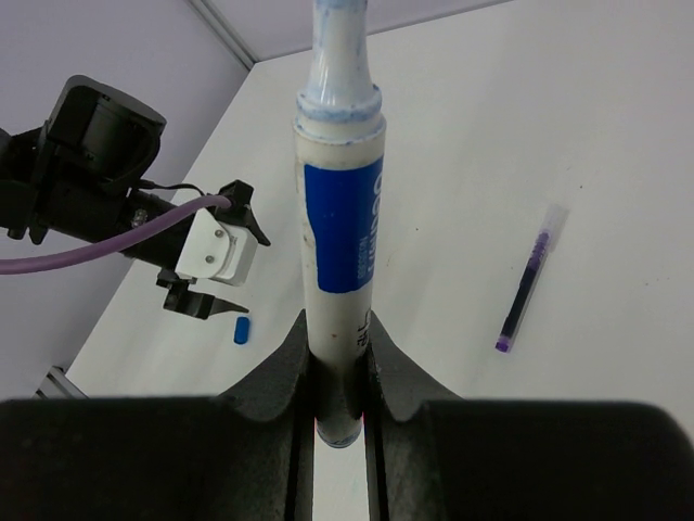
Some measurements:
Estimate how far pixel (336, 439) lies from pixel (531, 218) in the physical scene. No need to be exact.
Around 33 centimetres

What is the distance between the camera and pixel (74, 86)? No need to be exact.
Around 29 centimetres

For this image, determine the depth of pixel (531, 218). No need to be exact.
Around 39 centimetres

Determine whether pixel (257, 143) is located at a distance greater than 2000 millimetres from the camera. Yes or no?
No

